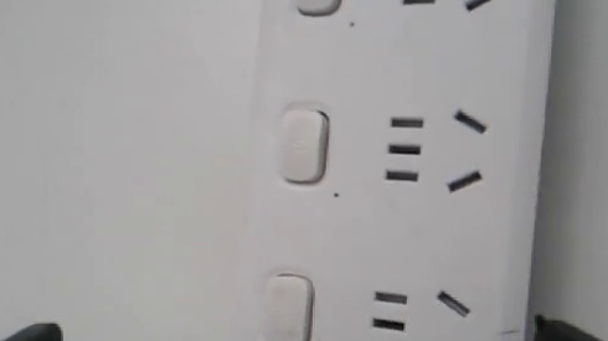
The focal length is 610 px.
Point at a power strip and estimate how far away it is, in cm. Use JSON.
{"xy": [405, 66], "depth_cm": 14.2}
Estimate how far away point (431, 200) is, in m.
0.14
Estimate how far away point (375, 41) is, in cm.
14.4
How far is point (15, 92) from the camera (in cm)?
21.5
